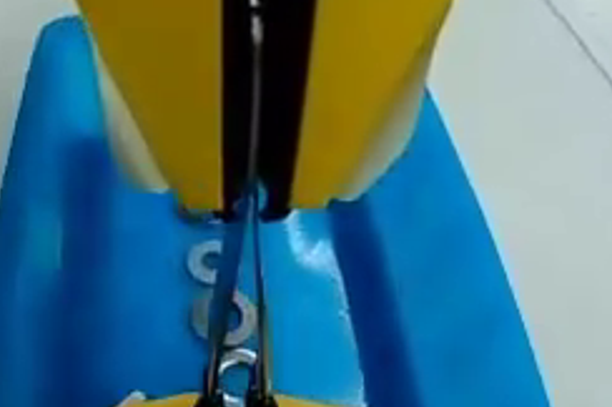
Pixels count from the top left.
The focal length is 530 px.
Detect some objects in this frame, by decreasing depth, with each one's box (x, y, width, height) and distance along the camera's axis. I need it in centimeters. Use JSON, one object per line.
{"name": "metal washer", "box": [186, 239, 37, 47], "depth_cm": 16.2}
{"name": "metal washer", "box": [191, 291, 67, 56], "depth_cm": 15.3}

